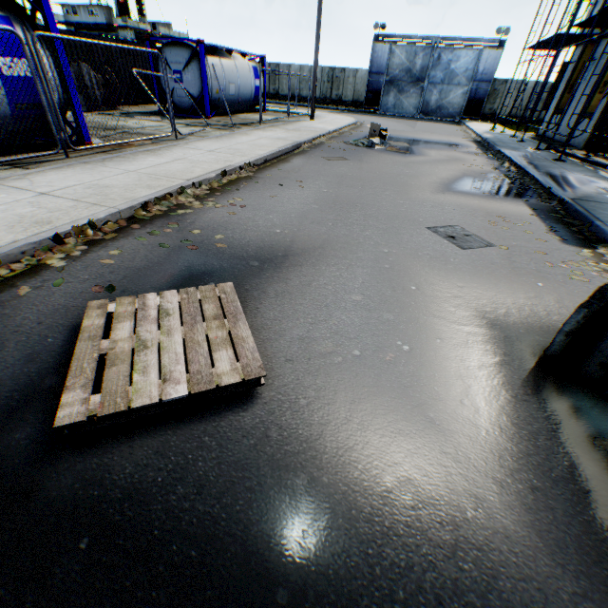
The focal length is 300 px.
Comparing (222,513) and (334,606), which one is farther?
(222,513)

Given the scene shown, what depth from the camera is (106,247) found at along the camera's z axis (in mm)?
4020

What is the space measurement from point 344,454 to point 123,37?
5930cm

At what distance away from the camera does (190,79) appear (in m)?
14.5

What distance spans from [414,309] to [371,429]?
5.43ft

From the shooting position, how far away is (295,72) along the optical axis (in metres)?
32.8

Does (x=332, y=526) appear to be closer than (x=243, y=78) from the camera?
Yes

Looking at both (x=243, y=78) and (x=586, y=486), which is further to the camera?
(x=243, y=78)

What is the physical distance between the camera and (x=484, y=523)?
5.58 feet

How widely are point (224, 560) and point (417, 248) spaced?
4.39 metres

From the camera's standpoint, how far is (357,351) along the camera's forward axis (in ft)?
9.01

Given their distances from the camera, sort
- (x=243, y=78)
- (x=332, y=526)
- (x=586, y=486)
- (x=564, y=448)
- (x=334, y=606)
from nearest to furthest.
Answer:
(x=334, y=606), (x=332, y=526), (x=586, y=486), (x=564, y=448), (x=243, y=78)

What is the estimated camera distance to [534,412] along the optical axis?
2338 millimetres

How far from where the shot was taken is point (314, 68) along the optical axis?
16969 mm

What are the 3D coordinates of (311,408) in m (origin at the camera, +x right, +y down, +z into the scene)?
(0.05, 0.77, 2.23)

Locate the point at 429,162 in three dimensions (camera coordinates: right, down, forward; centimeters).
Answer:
(443, -496, 1070)

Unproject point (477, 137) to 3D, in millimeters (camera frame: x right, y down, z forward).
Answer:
(10613, -10206, 18609)

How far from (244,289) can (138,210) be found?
283 centimetres

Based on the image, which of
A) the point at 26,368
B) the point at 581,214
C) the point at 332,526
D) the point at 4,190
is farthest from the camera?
the point at 581,214

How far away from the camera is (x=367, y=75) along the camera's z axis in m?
31.0

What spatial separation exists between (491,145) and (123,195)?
16724mm

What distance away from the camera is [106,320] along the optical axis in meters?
2.78

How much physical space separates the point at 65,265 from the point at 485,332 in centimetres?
476
